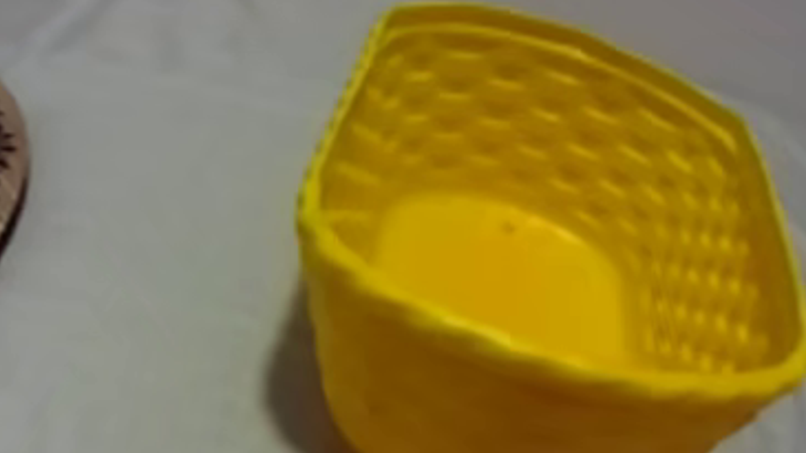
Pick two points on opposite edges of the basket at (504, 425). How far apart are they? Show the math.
Physical span ≈ 16.2 cm
Opposite edges: (306, 177), (782, 394)
Apparent span = sqrt((782 - 306)^2 + (394 - 177)^2) = 523 px
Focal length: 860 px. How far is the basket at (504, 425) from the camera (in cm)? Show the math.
Depth = focal length * physical span / apparent span = 860 * 16.2 / 523 = 26.6 cm
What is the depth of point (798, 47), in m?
0.586
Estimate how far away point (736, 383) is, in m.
0.245
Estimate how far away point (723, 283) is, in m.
0.349
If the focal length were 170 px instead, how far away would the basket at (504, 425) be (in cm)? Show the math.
Depth = focal length * physical span / apparent span = 170 * 16.2 / 523 = 5.3 cm
